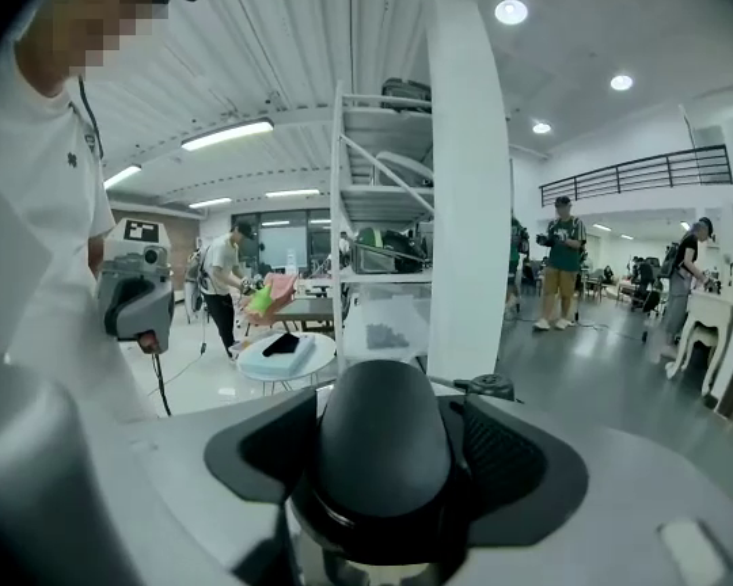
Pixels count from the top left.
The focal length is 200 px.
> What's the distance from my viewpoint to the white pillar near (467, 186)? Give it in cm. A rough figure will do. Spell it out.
sixty-six centimetres
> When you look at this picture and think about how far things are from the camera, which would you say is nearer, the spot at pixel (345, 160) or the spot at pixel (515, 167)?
the spot at pixel (345, 160)
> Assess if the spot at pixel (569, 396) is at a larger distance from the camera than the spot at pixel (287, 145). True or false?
false
